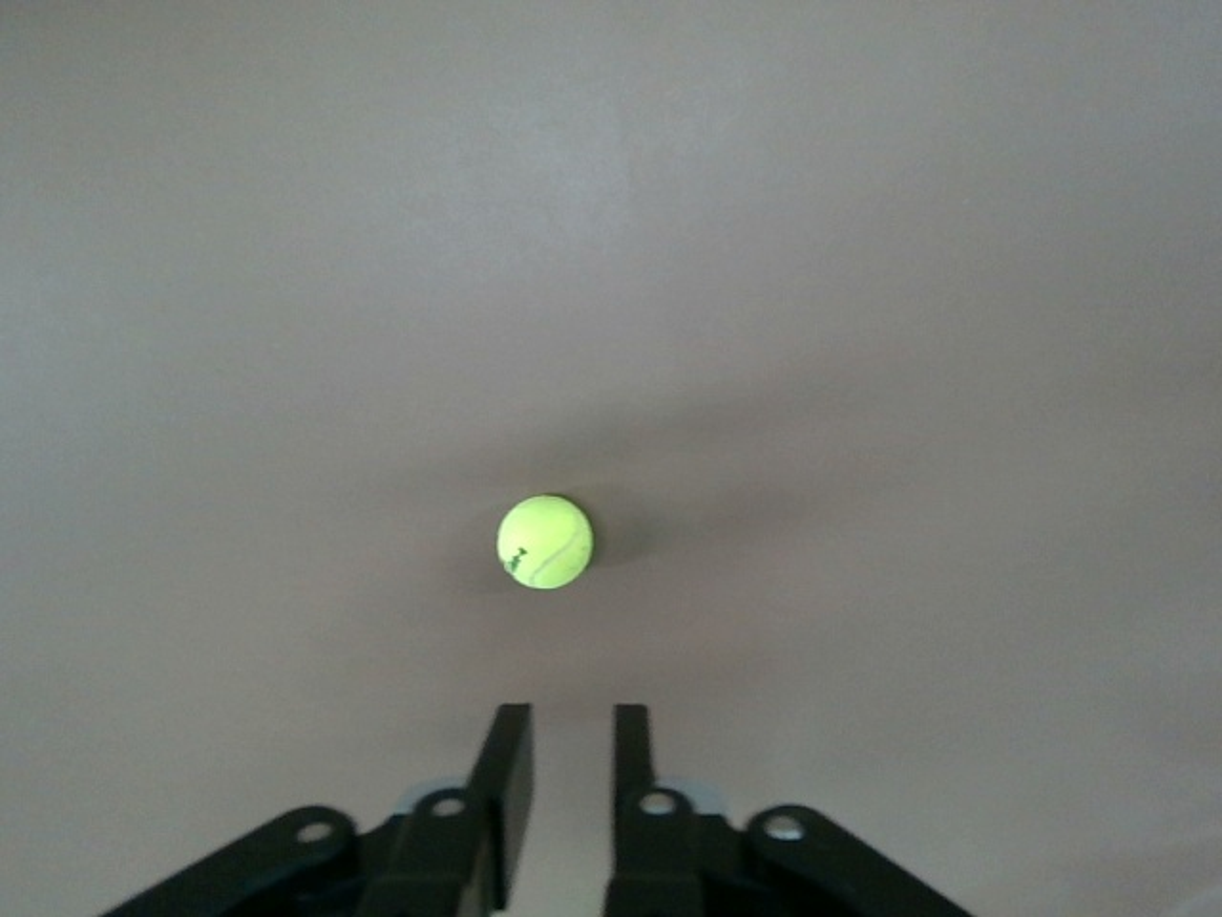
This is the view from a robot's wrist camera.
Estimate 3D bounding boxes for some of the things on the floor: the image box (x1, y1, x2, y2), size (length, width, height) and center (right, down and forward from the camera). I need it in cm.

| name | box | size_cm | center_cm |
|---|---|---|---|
| yellow tennis ball | [496, 495, 594, 588] | [6.3, 5.7, 5.7] | [-4.6, 5.4, 53.3] |

